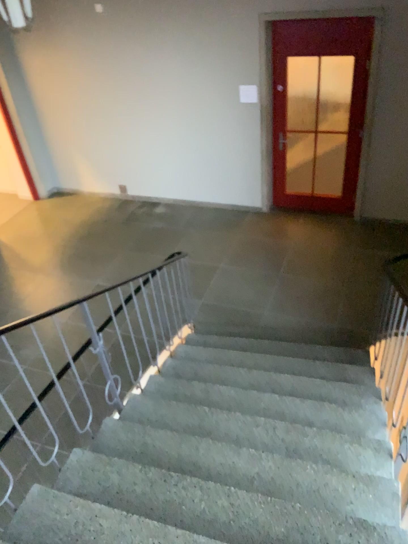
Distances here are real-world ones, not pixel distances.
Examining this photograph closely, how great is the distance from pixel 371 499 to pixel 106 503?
1248 mm

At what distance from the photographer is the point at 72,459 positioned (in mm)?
2283

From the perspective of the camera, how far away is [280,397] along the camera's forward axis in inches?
122

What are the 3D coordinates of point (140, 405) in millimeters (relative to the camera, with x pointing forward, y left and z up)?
(2936, 405, -901)

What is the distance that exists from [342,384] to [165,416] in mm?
1309

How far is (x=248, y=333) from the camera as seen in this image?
14.4 feet

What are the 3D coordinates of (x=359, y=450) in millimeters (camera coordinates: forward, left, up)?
(2527, -866, -1023)

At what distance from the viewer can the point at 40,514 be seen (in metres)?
1.94

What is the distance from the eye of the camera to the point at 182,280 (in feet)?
14.3

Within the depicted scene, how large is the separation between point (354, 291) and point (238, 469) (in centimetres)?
301

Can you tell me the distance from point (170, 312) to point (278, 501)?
7.41 feet

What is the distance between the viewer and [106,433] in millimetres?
2604

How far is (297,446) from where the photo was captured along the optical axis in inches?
101

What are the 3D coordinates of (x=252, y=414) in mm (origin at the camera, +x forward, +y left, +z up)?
(2875, -314, -935)

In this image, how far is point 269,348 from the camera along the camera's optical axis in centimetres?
402

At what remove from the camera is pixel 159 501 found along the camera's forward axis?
2.09m

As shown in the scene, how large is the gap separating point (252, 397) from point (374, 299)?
2017 mm
